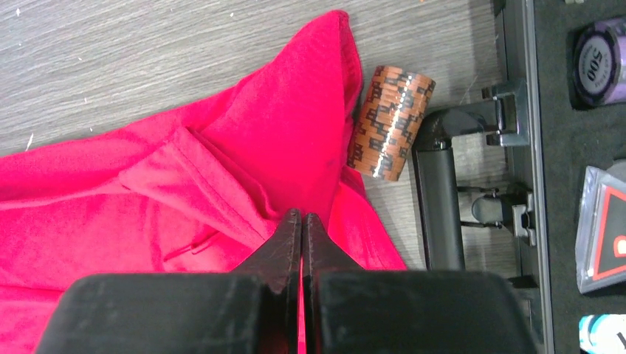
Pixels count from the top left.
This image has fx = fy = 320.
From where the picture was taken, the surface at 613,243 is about 17.0 cm away.
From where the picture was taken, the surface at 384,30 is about 22.2 cm away.
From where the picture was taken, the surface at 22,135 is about 32.2 cm away.
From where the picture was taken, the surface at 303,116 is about 21.4 cm away.
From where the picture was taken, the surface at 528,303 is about 18.8 cm away.
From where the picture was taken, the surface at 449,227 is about 21.5 cm away.
